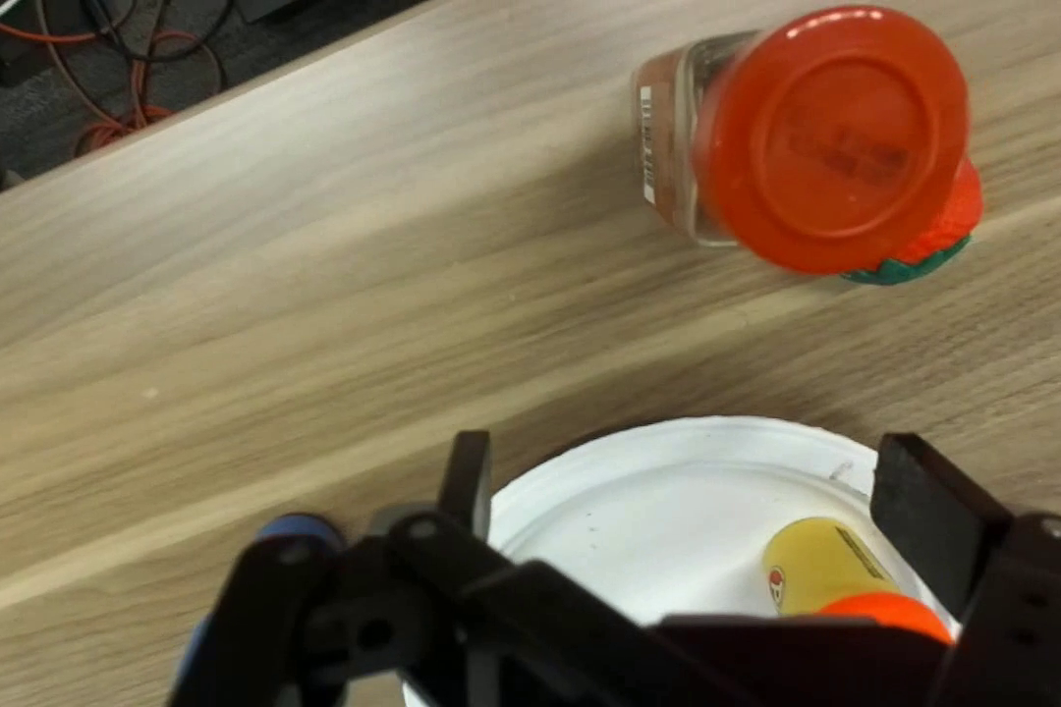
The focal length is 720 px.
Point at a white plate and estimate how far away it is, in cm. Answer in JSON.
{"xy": [652, 512], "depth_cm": 26.4}
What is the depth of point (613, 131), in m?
0.221
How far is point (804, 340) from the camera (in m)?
0.246
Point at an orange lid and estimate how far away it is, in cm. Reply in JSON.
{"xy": [832, 129], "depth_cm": 11.9}
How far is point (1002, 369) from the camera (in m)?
0.251
